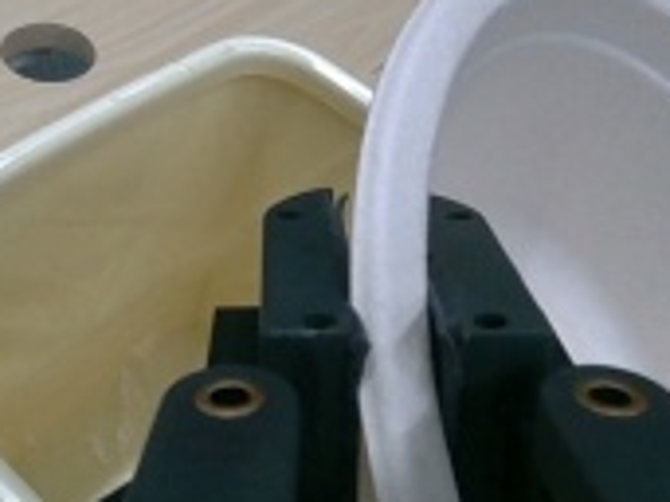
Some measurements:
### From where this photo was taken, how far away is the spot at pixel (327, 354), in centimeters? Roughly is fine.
It's 8cm away.

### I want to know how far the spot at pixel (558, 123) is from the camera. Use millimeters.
Maybe 186mm.

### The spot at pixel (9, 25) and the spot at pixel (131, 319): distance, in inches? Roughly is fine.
approx 9in

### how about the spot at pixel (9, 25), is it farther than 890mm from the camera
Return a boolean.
false

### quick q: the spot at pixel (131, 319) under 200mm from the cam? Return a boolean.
false

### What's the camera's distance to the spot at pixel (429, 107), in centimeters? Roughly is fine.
Looks like 10cm.

